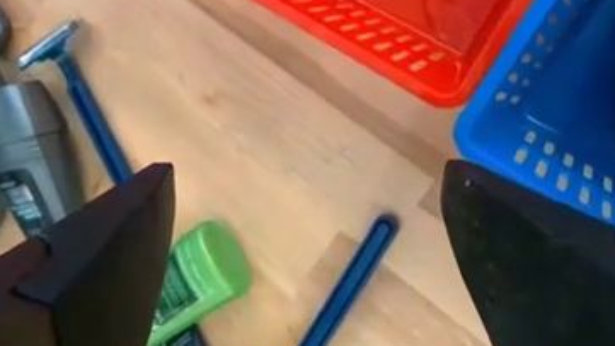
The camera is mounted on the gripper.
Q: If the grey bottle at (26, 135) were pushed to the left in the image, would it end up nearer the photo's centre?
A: No
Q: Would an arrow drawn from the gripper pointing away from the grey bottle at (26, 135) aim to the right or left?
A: Right
